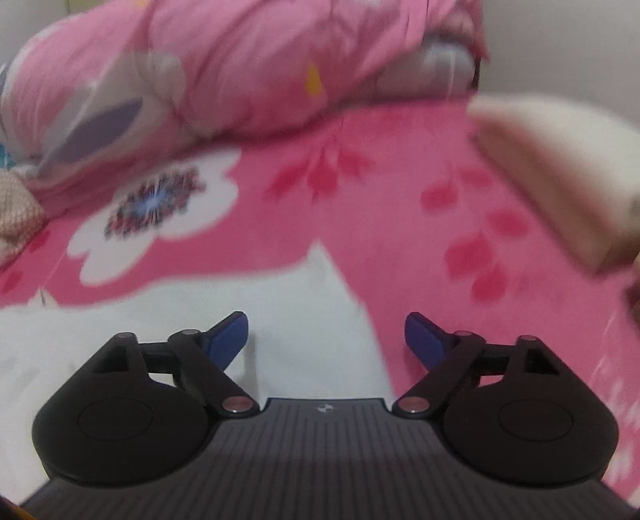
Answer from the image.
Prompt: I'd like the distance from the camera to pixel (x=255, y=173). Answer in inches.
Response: 13.5 in

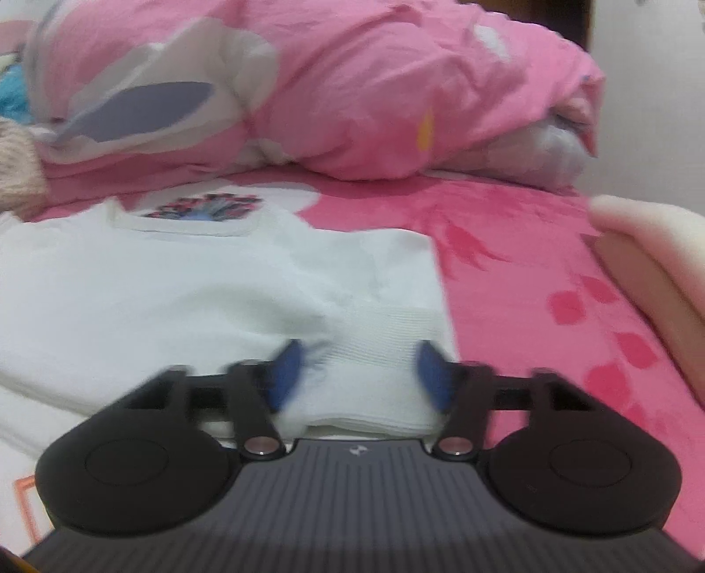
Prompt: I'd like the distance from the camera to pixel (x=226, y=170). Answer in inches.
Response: 13.5 in

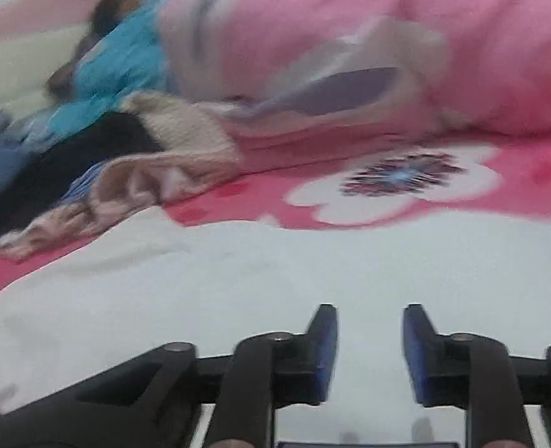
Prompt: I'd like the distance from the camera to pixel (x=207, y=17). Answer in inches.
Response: 25.3 in

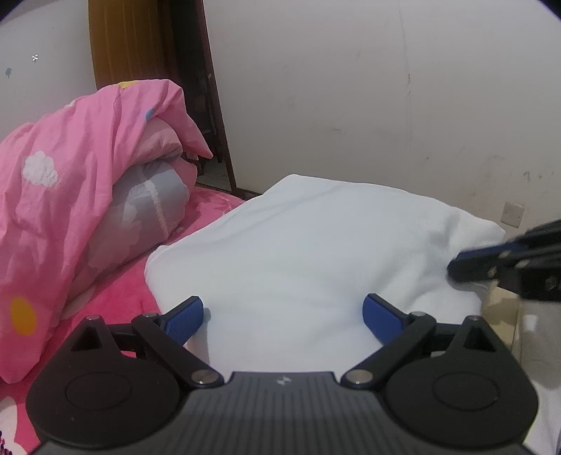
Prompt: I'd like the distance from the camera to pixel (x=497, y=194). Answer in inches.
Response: 27.7 in

